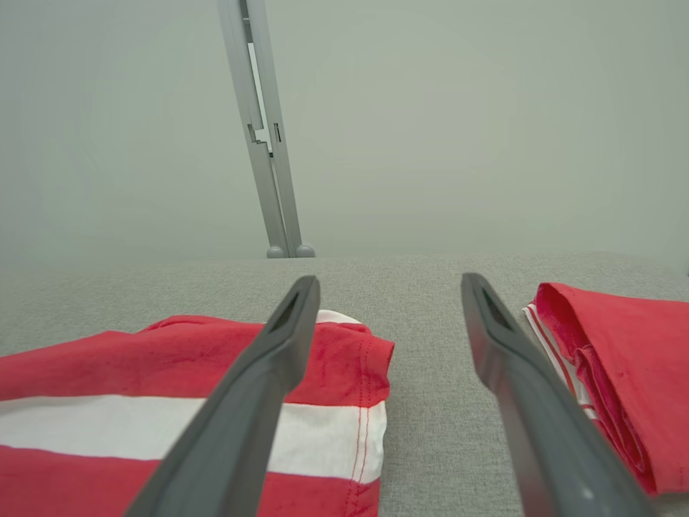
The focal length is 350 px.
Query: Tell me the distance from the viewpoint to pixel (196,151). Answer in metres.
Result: Around 0.744 m.
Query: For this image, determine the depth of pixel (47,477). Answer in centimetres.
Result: It's roughly 18.7 cm from the lens.
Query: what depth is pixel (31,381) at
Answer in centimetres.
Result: 22.6 cm from the camera.
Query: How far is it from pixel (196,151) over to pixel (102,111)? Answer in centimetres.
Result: It's about 19.0 cm.
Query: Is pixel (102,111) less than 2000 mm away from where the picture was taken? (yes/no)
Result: yes
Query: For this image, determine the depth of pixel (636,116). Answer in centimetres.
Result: It's roughly 62.6 cm from the lens.
